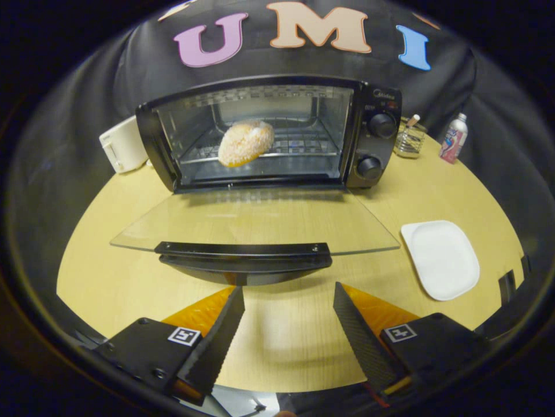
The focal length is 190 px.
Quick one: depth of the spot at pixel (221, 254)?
13.8 centimeters.

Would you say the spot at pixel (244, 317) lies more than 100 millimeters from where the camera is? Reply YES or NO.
YES.

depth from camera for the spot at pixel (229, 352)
13.8 centimeters.

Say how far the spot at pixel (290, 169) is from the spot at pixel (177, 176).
18.6 centimeters.

